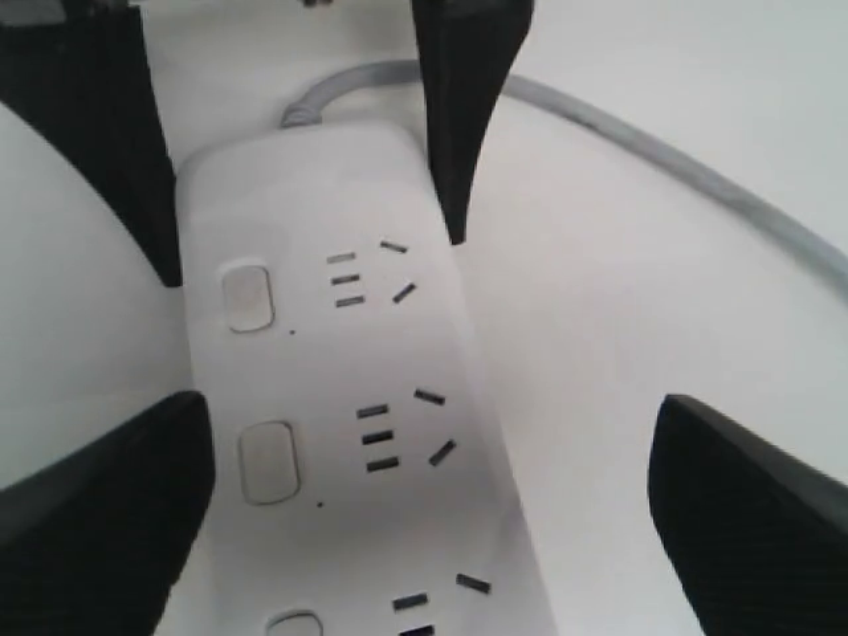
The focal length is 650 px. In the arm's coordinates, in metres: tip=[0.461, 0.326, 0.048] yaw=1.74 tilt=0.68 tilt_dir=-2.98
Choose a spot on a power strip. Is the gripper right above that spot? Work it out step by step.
Power strip: at (366, 516)
Going straight down, the gripper lands at: (425, 482)
Gap right in the image: about -0.014 m
Gap up in the image: about -0.008 m
Image right, in the arm's axes = (cos(yaw), sin(yaw)) = (cos(1.74), sin(1.74)) = (-0.168, 0.986)
Image up, in the arm's axes = (-sin(yaw), cos(yaw)) = (-0.986, -0.168)
Move = gap right * image right + gap up * image up = -0.014 * (-0.168, 0.986) + (-0.008) * (-0.986, -0.168) = (0.010, -0.012) m
Target = tip + move = (0.461, 0.326) + (0.010, -0.012) = (0.471, 0.314) m
Distance to move = sqrt(0.010^2 + (-0.012)^2) = 0.016 m
Lined up (within 0.02 m)? 0.016 < 0.02, so yes
